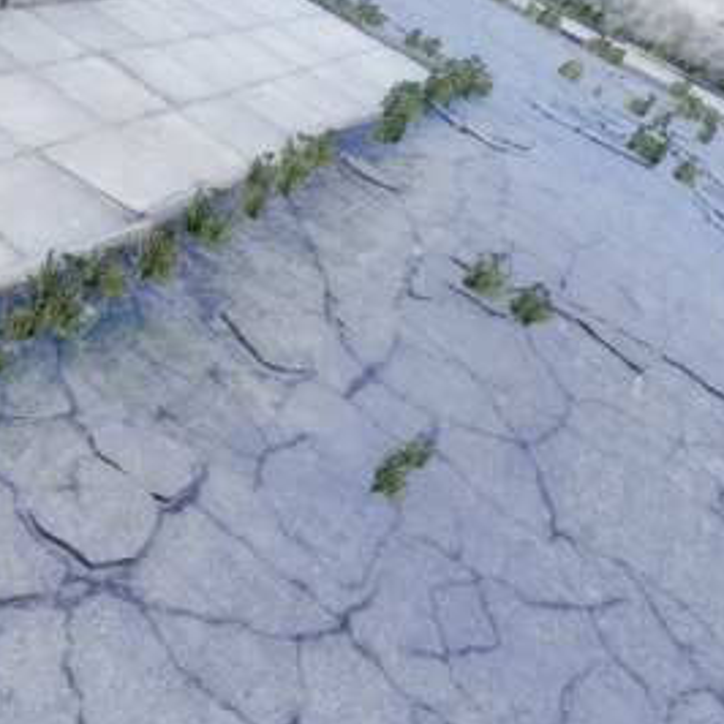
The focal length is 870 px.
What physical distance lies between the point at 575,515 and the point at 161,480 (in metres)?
2.81

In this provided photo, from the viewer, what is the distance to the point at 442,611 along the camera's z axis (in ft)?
15.9

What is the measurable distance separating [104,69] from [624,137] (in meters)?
9.51

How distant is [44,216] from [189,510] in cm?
231

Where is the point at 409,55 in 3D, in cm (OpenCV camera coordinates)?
(73, -455, 1270)

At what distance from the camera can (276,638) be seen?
4.18m

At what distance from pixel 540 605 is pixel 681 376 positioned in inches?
151

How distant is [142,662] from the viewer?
3.73 m

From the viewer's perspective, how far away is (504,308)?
7.70 m

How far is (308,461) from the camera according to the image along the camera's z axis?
512cm

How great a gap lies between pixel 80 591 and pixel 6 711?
0.57 meters

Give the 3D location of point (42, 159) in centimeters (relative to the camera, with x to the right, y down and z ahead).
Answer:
(-233, -145, 594)

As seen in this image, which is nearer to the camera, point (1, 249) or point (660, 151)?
point (1, 249)

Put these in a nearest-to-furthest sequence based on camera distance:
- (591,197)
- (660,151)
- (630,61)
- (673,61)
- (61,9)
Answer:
1. (61,9)
2. (591,197)
3. (660,151)
4. (630,61)
5. (673,61)

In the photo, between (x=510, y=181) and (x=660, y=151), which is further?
(x=660, y=151)

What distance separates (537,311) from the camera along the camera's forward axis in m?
7.63

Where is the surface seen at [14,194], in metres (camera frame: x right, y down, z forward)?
(-2.32, -1.10, 5.48)

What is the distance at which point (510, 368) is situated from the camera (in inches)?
278

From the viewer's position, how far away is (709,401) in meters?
8.33

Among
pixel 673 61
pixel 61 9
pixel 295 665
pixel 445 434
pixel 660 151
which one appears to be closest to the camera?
pixel 295 665

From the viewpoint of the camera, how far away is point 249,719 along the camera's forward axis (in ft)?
12.6

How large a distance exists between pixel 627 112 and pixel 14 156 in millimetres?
13176

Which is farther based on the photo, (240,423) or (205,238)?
(205,238)
